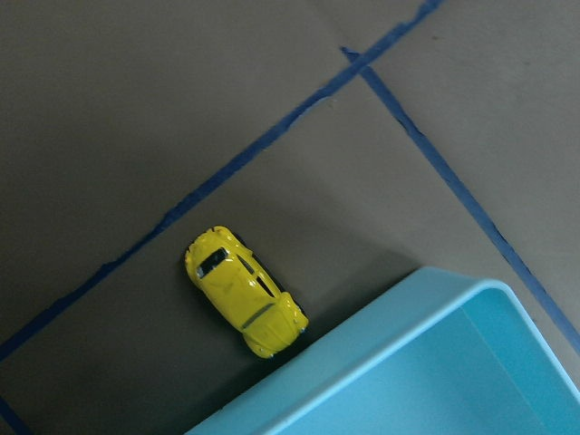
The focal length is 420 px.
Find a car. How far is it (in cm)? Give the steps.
Position in the image: (222, 266)
Endpoints: (197, 237), (289, 344)
Size in pixels = sqrt((289 - 197)^2 + (344 - 237)^2) = 141 px
Physical size ≈ 10.5 cm
Distance from the camera = focal length * physical size / size in pixels = 420 * 10.5 / 141 = 31.3 cm
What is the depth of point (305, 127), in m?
0.326
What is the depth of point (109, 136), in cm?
32.4
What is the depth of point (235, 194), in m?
0.329
